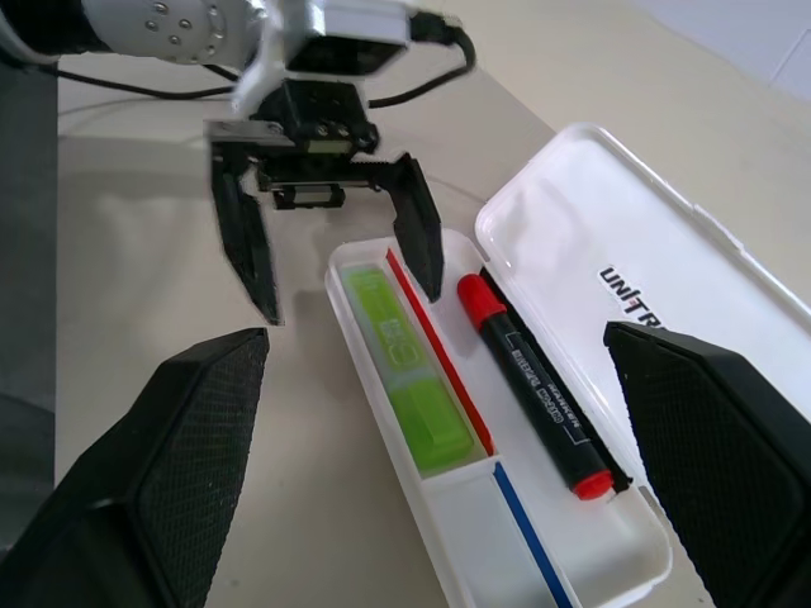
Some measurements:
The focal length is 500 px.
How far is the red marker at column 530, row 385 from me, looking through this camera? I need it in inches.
About 9.2 in
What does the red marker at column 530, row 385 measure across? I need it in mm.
About 18 mm
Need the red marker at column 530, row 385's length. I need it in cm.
About 12.7 cm
